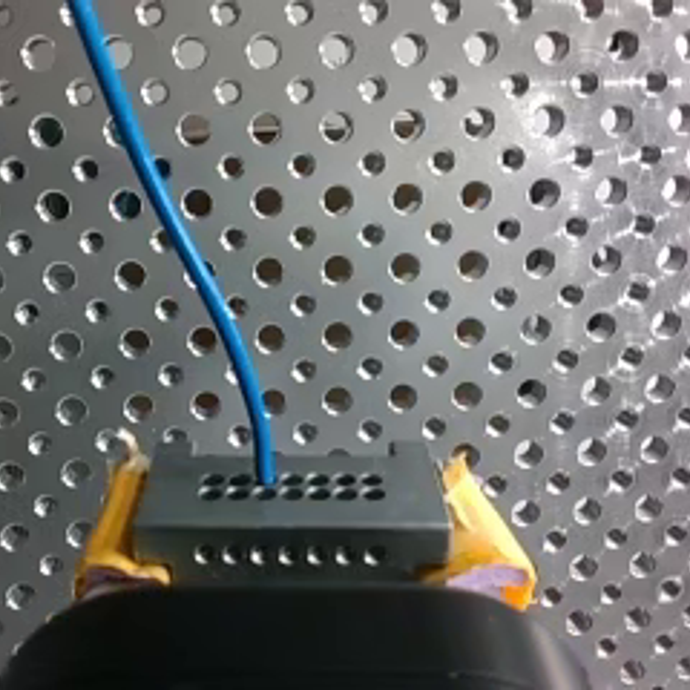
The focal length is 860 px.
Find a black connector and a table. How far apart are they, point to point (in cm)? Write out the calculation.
Black connector: pixel (294, 533), depth ≈ 11.1 cm
Table: pixel (593, 288), depth ≈ 26.0 cm
Offset across the image ≈ 10.4 cm
Depth offset = 26.0 − 11.1 = 14.9 cm
Straight-line distance = √(offset across the image² + depth offset²) = √(10.4² + 14.9²) = 18.2 cm
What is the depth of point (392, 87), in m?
0.241
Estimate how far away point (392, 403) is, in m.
0.270
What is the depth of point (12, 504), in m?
0.265
